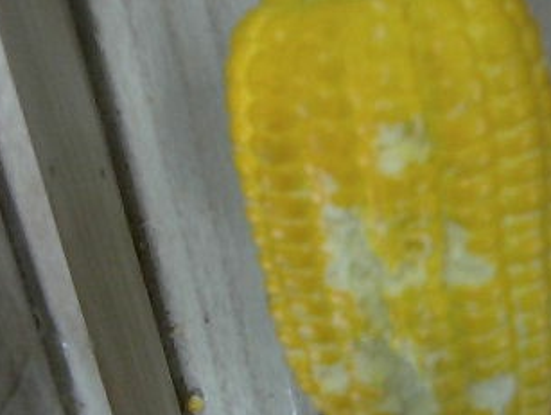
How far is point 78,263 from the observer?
0.169 m

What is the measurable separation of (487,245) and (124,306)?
9.7 cm

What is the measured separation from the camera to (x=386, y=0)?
11.1 centimetres

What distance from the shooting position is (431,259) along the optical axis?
11.8cm

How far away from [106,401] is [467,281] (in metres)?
0.088

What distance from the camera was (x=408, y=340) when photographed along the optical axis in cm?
12.2

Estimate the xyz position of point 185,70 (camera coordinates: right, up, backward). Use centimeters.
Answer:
(-2.0, 3.0, -18.7)

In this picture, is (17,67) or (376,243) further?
(17,67)

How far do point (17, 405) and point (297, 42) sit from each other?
85 millimetres

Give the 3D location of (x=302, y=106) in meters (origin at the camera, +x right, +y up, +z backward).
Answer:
(0.004, 0.014, -0.113)

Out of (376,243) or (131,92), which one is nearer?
(376,243)

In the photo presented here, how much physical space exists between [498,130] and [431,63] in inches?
0.54

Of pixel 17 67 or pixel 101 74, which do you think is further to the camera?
pixel 101 74

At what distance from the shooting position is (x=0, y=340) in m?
0.152

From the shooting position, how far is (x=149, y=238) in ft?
0.662

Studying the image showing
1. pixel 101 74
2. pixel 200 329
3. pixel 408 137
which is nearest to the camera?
pixel 408 137

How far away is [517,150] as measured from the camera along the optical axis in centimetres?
11.5

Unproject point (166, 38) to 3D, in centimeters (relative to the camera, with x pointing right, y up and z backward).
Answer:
(-2.4, 3.7, -18.4)

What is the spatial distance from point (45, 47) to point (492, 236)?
9.6cm

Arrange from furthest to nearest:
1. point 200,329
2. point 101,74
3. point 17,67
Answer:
point 200,329 > point 101,74 > point 17,67

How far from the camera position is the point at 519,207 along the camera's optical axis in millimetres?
117

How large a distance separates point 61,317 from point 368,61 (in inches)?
3.50

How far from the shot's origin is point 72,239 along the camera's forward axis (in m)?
0.167
